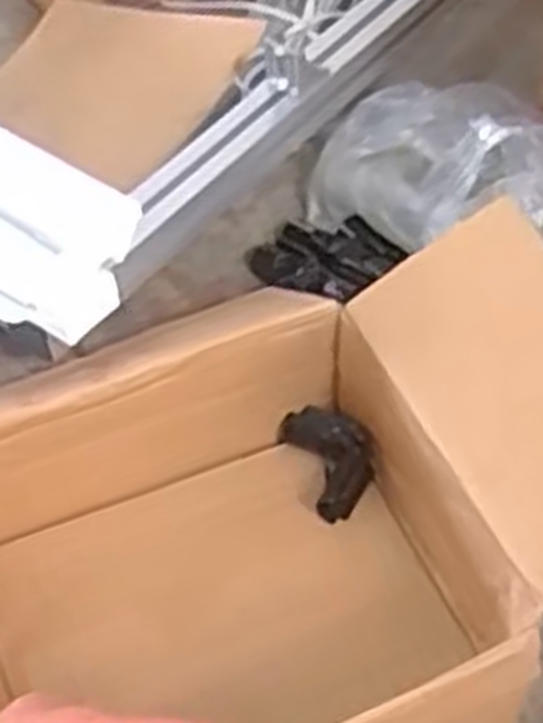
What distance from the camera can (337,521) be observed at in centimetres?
84.2

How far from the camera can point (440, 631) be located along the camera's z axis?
31.66 inches

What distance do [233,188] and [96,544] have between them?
0.290 meters

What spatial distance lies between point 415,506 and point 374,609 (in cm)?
8.1

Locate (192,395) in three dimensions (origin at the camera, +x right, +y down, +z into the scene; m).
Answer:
(-0.056, 0.025, 0.817)

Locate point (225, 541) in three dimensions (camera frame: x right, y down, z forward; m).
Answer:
(-0.033, 0.131, 0.829)

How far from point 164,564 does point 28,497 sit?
0.108m

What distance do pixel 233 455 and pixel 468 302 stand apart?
0.224 metres

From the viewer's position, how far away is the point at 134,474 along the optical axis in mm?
849

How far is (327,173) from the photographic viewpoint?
1041mm

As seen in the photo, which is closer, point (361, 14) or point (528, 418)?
point (528, 418)

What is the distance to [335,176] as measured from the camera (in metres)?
1.034

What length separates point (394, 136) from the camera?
1.053 m

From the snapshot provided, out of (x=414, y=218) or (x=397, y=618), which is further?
(x=414, y=218)

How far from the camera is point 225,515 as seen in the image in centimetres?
84.4

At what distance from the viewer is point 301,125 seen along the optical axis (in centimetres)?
94.6

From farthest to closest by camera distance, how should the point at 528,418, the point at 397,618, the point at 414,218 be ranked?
the point at 414,218
the point at 397,618
the point at 528,418

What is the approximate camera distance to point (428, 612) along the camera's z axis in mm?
811

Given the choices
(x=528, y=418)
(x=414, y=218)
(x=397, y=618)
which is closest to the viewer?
(x=528, y=418)

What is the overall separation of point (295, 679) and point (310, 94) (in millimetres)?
459

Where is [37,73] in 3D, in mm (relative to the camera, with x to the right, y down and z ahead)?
(-219, -267, 1133)

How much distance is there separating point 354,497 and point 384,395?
0.297 ft
